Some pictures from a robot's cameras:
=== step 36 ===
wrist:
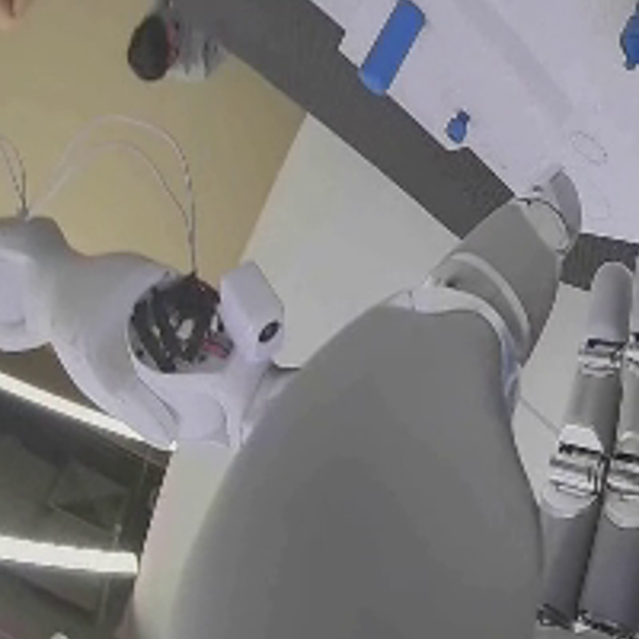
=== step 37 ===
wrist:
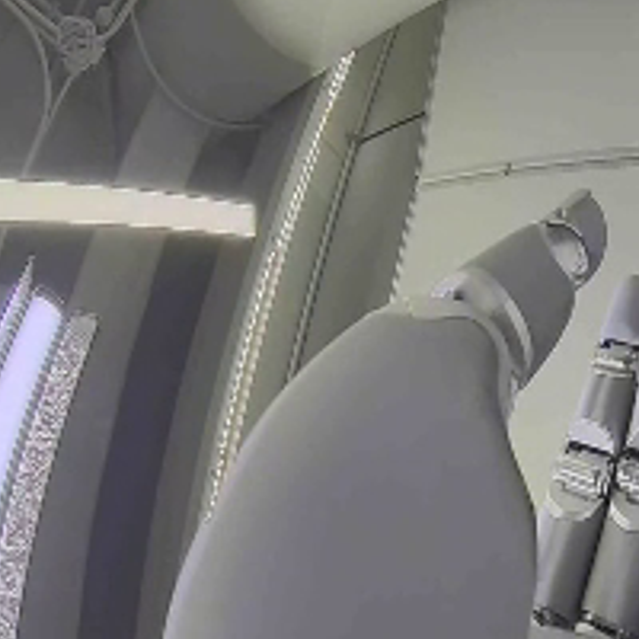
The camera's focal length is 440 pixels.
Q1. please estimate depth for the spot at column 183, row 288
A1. Roughly 199 cm.

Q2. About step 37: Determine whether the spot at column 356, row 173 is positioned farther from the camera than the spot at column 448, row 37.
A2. Yes.

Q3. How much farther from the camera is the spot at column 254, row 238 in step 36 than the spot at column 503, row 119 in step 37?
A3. 113 cm.

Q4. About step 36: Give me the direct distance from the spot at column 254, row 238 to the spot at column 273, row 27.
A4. Roughly 200 cm.

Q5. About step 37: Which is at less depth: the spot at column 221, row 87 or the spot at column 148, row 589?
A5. The spot at column 148, row 589.

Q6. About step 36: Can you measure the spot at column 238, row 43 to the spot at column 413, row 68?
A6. Roughly 44 cm.

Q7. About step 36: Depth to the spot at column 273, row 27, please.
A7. Roughly 45 cm.

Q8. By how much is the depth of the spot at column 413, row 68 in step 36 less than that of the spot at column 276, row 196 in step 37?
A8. 151 cm.

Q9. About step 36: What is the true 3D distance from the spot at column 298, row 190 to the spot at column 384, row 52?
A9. Roughly 215 cm.

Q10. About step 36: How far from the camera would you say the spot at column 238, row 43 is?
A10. Roughly 61 cm.

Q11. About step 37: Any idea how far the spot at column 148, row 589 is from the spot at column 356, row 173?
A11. Roughly 175 cm.

